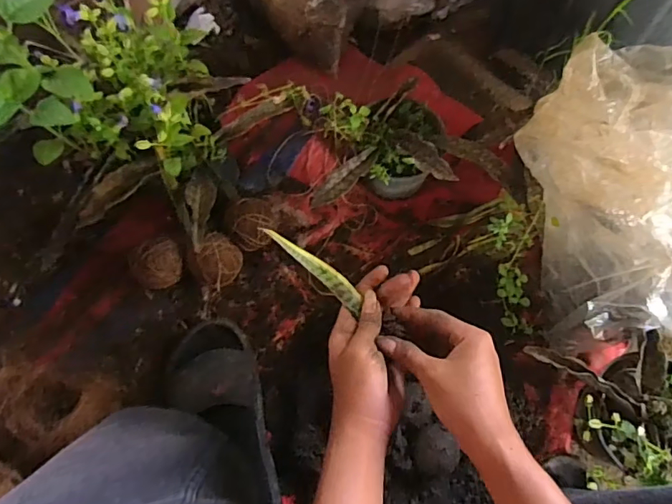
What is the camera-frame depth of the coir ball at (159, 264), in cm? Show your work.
Opposite edges: (159, 237), (159, 291)
Physical size across the view ≈ 7.4 cm
Size in pixels = 291 - 237 = 54 px
Focal length ≈ 500 px
Distance from the camera = focal length * physical size / size in pixels = 500 * 7.4 / 54 = 68.5 cm
